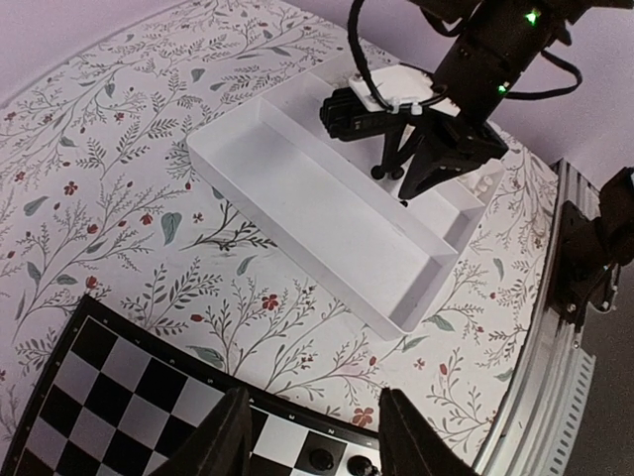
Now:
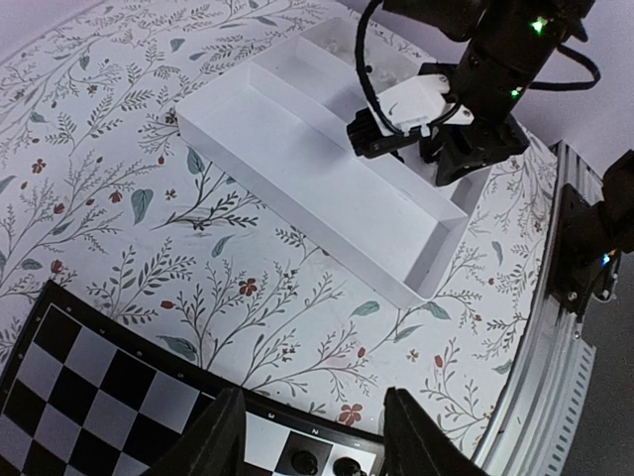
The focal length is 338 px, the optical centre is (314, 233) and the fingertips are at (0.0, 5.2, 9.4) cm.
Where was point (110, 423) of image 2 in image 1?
[143, 424]
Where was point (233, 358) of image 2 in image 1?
[257, 366]
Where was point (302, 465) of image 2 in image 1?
[319, 462]
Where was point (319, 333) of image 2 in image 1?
[334, 344]
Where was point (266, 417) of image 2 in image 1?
[287, 418]
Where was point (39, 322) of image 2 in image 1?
[76, 333]
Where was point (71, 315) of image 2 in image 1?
[108, 327]
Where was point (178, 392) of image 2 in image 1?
[208, 396]
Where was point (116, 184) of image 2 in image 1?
[146, 208]
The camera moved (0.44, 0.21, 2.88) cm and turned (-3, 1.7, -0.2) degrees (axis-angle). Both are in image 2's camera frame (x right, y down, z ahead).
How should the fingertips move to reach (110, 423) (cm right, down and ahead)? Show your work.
In image 1: (143, 424)
Lens distortion: too large to triangulate
Depth by eye: about 16.9 cm
Right of the camera: about -13.3 cm
Down from the camera: about 12.4 cm
Offset = (right, down, depth) - fingertips = (-13.3, 12.4, 16.9) - (0.0, 5.2, 9.4) = (-13.3, 7.2, 7.5) cm
If I closed now, would that point be between the fingertips? no
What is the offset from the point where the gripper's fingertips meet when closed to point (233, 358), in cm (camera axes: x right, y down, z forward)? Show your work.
In image 1: (257, 366)
Lens distortion: too large to triangulate
Depth by eye: about 22.4 cm
Right of the camera: about -5.7 cm
Down from the camera: about 8.9 cm
Offset = (right, down, depth) - fingertips = (-5.7, 8.9, 22.4) - (0.0, 5.2, 9.4) = (-5.7, 3.7, 13.0) cm
If I closed now, would that point be between the fingertips? no
